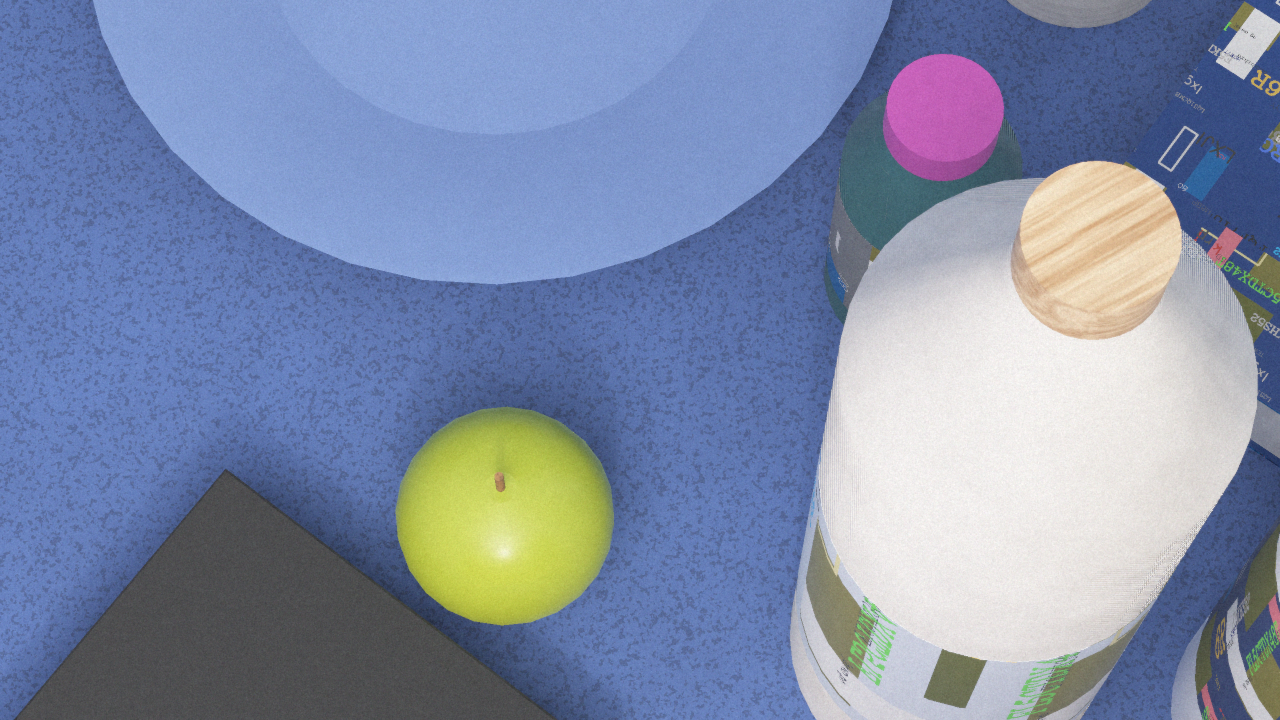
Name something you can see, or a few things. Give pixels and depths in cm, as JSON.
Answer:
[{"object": "bottle", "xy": [1016, 450], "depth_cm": 60.3}]

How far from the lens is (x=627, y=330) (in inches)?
34.99

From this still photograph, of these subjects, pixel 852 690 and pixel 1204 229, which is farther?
pixel 1204 229

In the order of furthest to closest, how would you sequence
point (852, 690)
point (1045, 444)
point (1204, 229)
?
point (1204, 229) > point (852, 690) > point (1045, 444)

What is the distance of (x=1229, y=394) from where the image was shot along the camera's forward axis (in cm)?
62.2

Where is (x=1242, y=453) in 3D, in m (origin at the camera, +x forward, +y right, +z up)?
(0.632, 0.125, -0.019)

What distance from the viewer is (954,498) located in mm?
618

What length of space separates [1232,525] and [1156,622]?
37 millimetres

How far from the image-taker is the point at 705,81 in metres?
0.905

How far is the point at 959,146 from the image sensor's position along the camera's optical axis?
77.4cm

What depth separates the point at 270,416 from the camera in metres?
0.880

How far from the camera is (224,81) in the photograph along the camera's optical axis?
35.50 inches

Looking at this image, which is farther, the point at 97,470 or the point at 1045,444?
the point at 97,470

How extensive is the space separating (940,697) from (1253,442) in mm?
180

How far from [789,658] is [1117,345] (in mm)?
295

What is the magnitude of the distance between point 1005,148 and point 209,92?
245 millimetres

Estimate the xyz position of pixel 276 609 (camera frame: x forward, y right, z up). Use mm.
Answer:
(833, -100, -68)

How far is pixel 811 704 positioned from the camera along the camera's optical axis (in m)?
0.845
